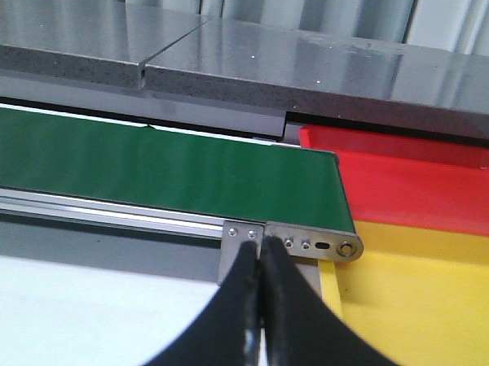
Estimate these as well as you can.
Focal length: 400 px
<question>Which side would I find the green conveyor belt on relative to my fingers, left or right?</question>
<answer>Left</answer>
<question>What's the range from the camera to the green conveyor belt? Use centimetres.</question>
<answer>37.7 centimetres</answer>
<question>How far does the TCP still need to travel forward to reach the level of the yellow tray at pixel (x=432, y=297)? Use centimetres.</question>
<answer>20.2 centimetres</answer>
